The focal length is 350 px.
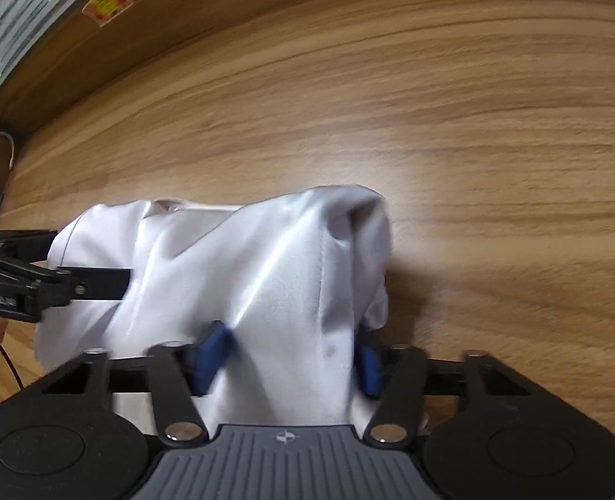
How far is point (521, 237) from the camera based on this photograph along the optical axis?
0.143 meters

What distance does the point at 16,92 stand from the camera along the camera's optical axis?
38.7 cm

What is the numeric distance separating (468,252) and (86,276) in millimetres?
195

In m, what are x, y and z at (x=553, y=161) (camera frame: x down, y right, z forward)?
(-0.046, 0.131, 0.144)

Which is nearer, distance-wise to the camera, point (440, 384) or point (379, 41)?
point (440, 384)

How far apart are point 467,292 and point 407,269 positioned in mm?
31

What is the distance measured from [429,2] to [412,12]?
0.064 ft

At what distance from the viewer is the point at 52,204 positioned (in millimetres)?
348

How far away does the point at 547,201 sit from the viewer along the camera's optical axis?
14.1 centimetres

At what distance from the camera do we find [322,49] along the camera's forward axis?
23.2 cm

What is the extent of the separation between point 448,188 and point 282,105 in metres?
0.131

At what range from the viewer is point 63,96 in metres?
0.412

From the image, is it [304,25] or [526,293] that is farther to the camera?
[304,25]

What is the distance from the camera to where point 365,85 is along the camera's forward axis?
0.673 ft

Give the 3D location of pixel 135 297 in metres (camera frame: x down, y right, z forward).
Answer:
(0.025, -0.088, 0.161)

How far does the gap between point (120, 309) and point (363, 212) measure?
135mm

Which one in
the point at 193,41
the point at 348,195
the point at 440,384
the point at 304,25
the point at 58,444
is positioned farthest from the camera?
the point at 193,41

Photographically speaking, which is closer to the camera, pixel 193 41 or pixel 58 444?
pixel 58 444

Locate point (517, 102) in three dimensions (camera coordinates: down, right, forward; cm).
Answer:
(-8.4, 12.4, 16.0)

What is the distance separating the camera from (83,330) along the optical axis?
161mm

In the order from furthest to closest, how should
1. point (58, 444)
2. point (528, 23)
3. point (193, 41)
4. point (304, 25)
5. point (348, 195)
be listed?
point (193, 41), point (304, 25), point (528, 23), point (348, 195), point (58, 444)

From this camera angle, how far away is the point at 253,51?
0.875 feet

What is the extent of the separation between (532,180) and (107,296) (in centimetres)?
23.0
